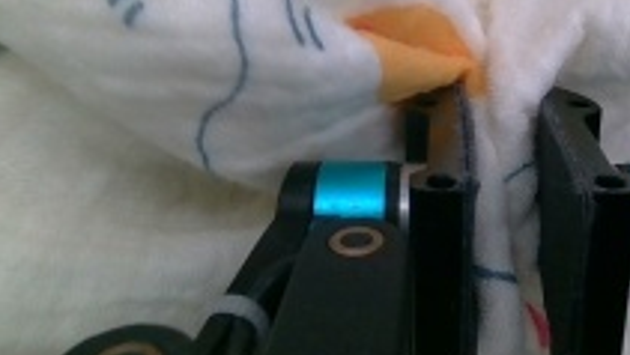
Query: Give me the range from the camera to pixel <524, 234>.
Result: about 3.8in
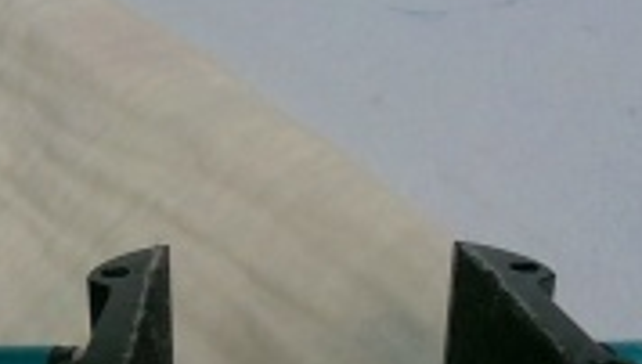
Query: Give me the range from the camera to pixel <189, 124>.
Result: about 6.8in
